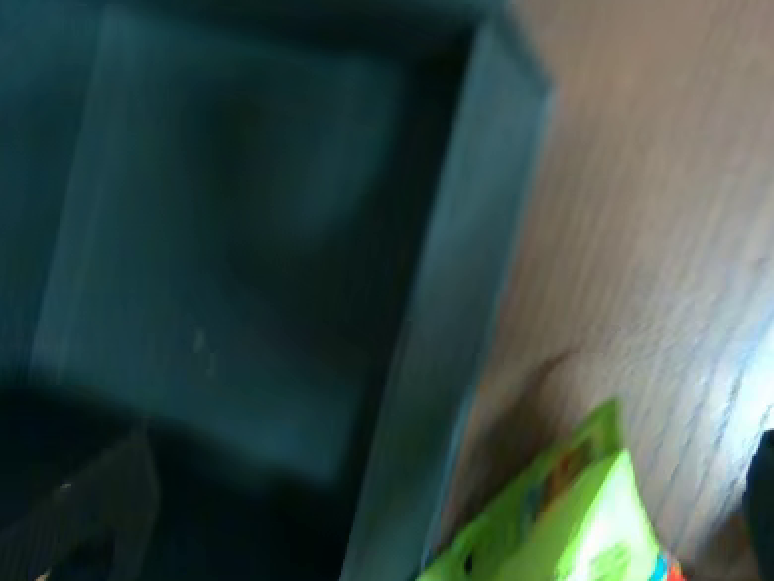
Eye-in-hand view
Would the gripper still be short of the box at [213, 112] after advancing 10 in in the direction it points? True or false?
False.

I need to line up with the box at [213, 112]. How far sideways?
Left 0.093 m.

